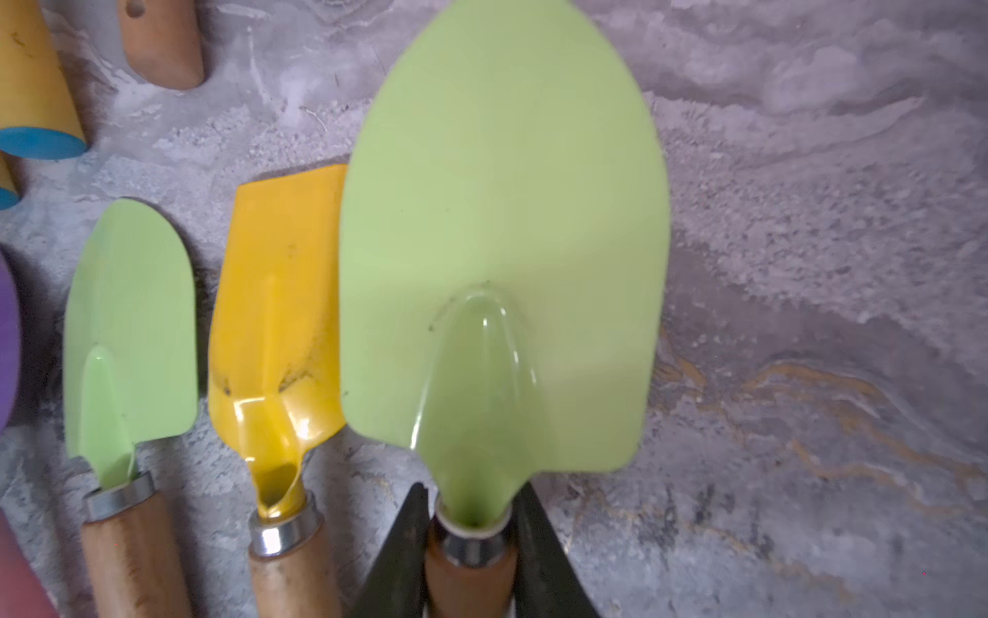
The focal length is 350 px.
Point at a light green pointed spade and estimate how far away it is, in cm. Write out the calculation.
Position in the image: (131, 400)
Edges: (124, 199), (132, 478)
Apparent size = √((132 − 124)² + (478 − 199)²) = 279 px
True size ≈ 10.7 cm
Depth = focal length × true size / apparent size = 350 × 10.7 / 279 = 13.4 cm
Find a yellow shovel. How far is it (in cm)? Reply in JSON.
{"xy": [276, 415], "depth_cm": 10.3}
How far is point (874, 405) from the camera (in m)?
0.096
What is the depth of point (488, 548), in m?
0.073
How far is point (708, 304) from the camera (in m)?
0.104
